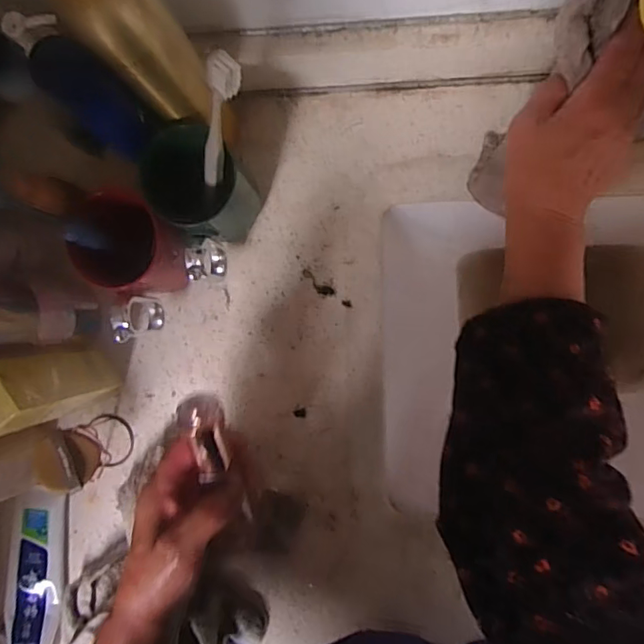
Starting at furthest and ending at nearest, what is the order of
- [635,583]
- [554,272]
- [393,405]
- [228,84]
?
[393,405], [554,272], [228,84], [635,583]

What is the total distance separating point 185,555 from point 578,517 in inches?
9.42

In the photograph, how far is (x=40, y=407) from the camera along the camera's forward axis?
367 millimetres

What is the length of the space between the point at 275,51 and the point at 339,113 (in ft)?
0.25

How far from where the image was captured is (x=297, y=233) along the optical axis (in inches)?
18.70

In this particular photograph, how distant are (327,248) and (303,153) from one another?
0.288 ft

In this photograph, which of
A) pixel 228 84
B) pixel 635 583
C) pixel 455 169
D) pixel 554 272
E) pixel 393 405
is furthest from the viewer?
pixel 393 405

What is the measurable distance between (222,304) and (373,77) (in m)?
0.23

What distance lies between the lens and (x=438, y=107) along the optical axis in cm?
46.3

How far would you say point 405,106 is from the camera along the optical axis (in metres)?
0.47

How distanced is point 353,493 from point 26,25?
424 millimetres

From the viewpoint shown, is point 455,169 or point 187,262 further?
point 455,169

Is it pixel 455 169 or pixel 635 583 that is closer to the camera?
pixel 635 583

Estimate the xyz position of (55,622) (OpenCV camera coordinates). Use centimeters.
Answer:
(-25.2, 28.3, 48.3)

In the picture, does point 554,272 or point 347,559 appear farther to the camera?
point 347,559

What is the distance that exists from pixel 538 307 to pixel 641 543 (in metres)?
0.15

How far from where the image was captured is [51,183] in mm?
389

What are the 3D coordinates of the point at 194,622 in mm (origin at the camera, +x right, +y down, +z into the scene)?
(-114, 268, 457)

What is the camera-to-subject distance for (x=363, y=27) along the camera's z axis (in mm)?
408

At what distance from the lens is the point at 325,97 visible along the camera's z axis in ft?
1.55

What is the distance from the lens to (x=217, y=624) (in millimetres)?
464

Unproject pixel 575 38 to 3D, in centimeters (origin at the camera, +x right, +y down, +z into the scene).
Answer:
(17.0, -19.0, 35.6)

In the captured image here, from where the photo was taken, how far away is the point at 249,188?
44.6 cm
